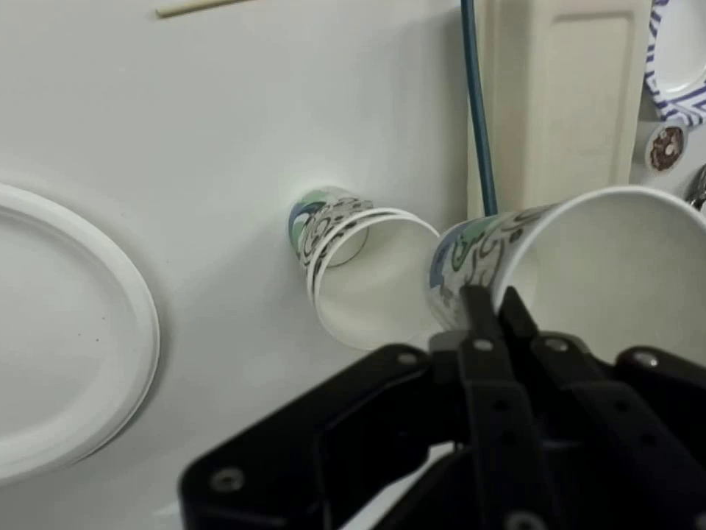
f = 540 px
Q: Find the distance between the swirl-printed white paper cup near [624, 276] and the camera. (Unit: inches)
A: Around 7.9 in.
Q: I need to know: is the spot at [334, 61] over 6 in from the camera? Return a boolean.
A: True
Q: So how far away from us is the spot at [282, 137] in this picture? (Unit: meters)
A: It's roughly 0.391 m from the lens.
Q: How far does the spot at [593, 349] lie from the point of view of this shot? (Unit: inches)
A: I'd say 8.5 in.
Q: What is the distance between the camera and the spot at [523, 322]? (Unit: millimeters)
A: It's 138 mm away.
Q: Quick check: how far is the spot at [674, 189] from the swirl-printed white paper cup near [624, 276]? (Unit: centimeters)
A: About 43.4 cm apart.
